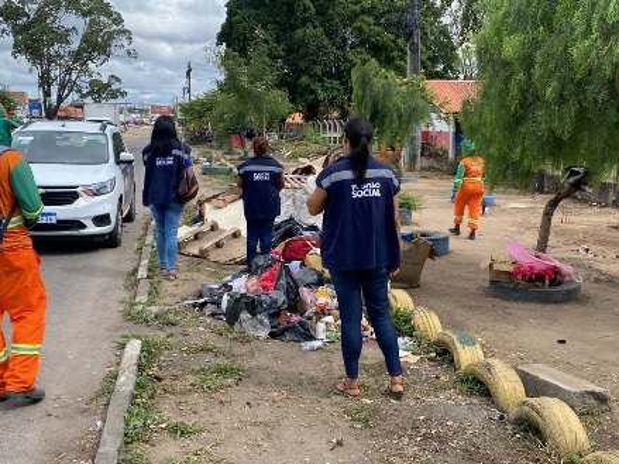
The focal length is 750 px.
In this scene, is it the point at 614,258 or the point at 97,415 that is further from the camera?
the point at 614,258

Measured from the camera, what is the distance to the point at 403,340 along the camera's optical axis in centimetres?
643

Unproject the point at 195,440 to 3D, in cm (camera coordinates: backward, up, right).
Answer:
(-435, -120, -66)

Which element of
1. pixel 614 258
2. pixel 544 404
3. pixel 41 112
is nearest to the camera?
pixel 544 404

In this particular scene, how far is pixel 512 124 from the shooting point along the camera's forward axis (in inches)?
329

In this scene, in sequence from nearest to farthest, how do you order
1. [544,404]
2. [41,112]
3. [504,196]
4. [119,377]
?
[544,404]
[119,377]
[504,196]
[41,112]

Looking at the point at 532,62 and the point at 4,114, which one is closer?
the point at 4,114

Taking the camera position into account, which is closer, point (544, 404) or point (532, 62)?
point (544, 404)

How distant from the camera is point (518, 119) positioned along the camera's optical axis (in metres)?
8.32

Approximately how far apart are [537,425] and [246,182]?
4.97m

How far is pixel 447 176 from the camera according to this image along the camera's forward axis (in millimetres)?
29205

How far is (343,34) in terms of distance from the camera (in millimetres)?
44203

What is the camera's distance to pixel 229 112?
34.2m

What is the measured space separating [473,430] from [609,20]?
450 cm

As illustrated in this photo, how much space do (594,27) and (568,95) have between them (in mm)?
733

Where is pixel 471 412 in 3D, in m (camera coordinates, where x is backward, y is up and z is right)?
(-4.88, -1.17, 1.05)

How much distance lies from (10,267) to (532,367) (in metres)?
3.54

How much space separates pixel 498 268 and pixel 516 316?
1.02 meters

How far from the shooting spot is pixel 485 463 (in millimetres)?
4148

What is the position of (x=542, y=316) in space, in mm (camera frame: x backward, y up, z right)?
(-7777, -877, 2413)

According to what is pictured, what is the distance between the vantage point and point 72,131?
447 inches

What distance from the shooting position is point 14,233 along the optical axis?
469cm

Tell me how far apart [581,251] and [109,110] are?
54371 mm
